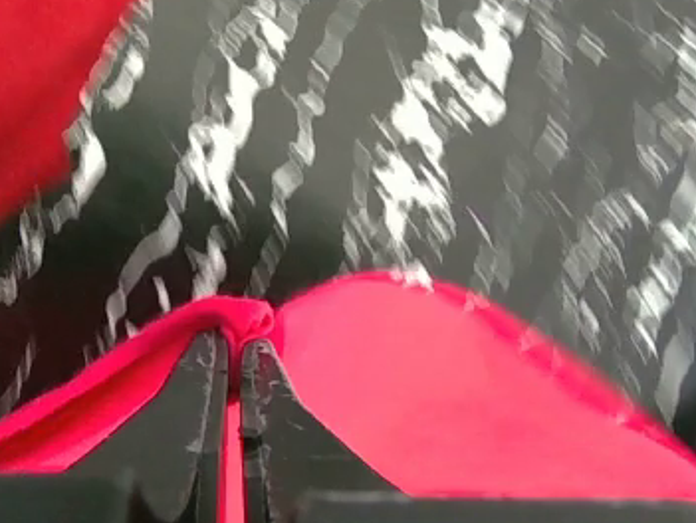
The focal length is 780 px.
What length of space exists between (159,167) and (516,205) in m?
0.213

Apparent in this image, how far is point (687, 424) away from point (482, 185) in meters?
0.238

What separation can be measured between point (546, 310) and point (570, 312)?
21mm

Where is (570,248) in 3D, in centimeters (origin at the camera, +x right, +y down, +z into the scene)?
(12.8, -0.7, 47.2)

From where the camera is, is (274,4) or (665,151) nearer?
(274,4)

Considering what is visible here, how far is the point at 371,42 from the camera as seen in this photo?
386 mm

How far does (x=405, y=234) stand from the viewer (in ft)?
1.308

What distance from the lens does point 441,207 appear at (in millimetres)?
413

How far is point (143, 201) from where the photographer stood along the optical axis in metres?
0.317

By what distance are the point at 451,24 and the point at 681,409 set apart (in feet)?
0.983

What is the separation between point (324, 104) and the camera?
1.212 feet

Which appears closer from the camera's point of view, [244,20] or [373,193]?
[244,20]

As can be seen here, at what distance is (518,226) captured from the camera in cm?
44.6

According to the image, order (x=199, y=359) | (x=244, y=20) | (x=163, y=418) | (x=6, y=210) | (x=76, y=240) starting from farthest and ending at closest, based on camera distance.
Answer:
(x=244, y=20), (x=76, y=240), (x=6, y=210), (x=199, y=359), (x=163, y=418)

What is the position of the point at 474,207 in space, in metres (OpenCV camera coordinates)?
(0.067, -0.029, 0.427)

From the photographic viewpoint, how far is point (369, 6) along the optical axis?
0.385m

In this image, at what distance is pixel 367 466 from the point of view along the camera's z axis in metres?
0.090

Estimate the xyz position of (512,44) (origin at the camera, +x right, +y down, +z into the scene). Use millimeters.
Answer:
(90, -120, 443)

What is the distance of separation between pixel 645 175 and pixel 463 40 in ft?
0.547

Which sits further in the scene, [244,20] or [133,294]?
[244,20]

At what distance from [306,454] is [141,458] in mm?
19

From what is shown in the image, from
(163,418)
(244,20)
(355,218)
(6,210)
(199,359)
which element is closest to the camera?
(163,418)

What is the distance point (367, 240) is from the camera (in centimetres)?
38.5
